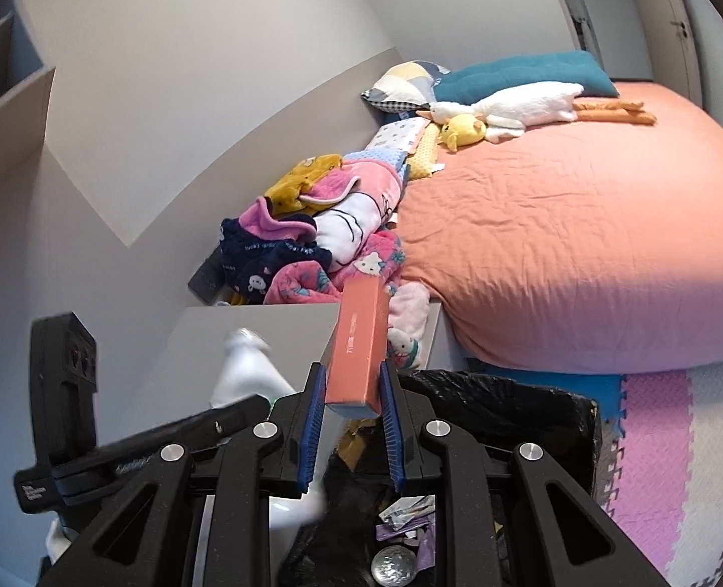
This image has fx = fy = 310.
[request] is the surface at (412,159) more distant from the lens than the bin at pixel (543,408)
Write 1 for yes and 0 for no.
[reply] 1
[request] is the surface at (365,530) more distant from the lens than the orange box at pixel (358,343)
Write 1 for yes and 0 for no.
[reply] 1
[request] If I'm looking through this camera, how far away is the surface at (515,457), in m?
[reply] approximately 0.065 metres
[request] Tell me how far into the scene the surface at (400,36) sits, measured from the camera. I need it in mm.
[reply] approximately 1885 millimetres
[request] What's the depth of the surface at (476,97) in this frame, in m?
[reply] approximately 1.262 metres
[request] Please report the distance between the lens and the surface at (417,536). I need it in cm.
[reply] approximately 36.4 centimetres
